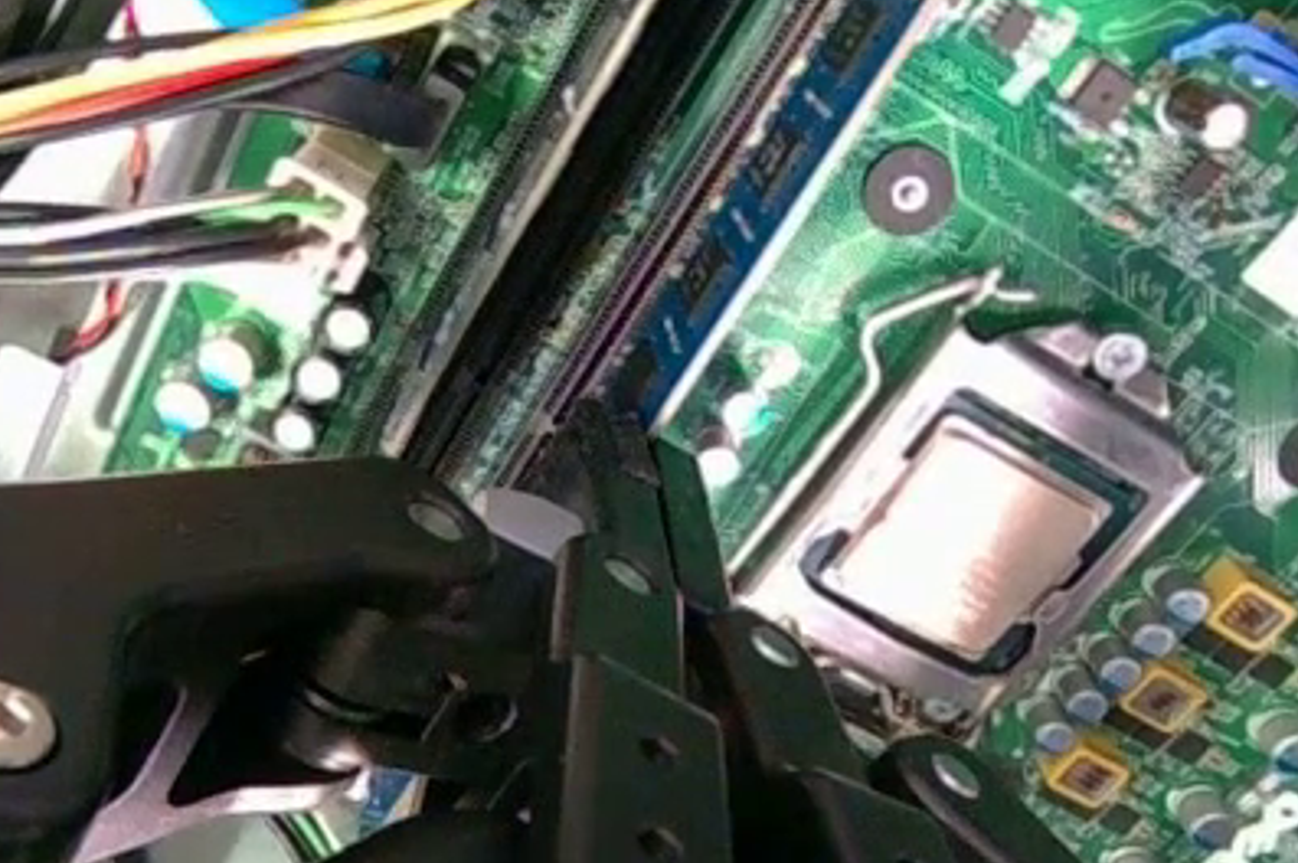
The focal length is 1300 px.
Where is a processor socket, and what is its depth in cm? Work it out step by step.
Pixel: (972, 518)
Opposite edges: (836, 663), (1100, 386)
Size in pixels = sqrt((1100 - 836)^2 + (663 - 386)^2) = 383 px
Real size ≈ 5.7 cm
Depth = focal length * real size / size in pixels = 1300 * 5.7 / 383 = 19.3 cm
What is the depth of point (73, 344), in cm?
20.0
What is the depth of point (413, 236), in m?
0.175
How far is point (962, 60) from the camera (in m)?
0.163
